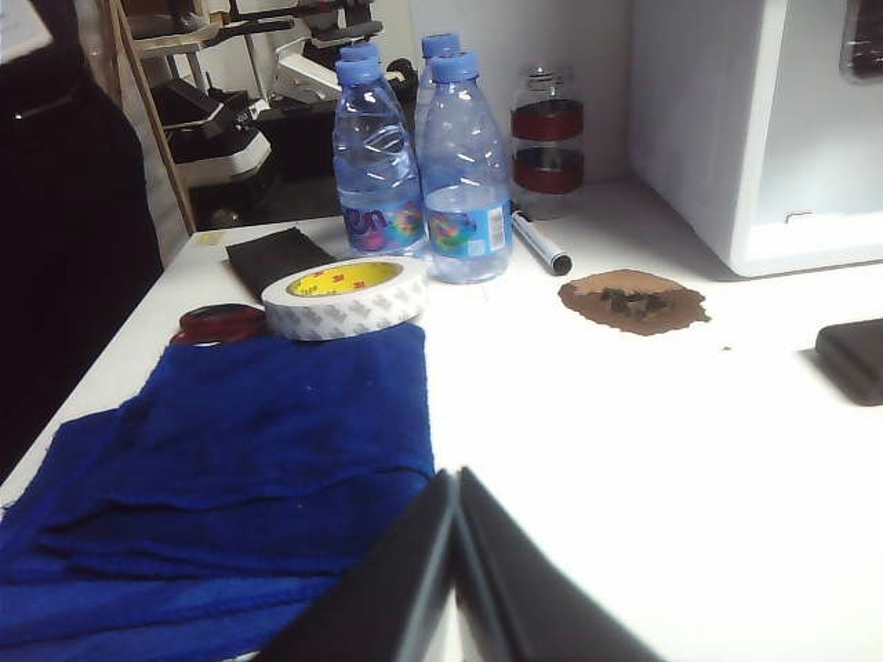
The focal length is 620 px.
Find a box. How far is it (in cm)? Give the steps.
Location: (853, 356)
Edges: (848, 323), (848, 395)
Span in pixels = 395 − 323 = 72 px
Physical span ≈ 4.2 cm
Depth = focal length × physical span ÷ span in pixels = 620 × 4.2 ÷ 72 = 36.2 cm
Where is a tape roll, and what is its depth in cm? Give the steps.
Location: (345, 297)
Edges: (266, 317), (426, 281)
Span in pixels = √((426 − 266)² + (317 − 281)²) = 164 px
Physical span ≈ 11.3 cm
Depth = focal length × physical span ÷ span in pixels = 620 × 11.3 ÷ 164 = 42.7 cm
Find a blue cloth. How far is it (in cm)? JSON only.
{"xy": [221, 469], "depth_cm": 32.5}
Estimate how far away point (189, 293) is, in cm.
54.4
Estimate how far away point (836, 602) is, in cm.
24.5
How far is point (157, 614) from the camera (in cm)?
27.3
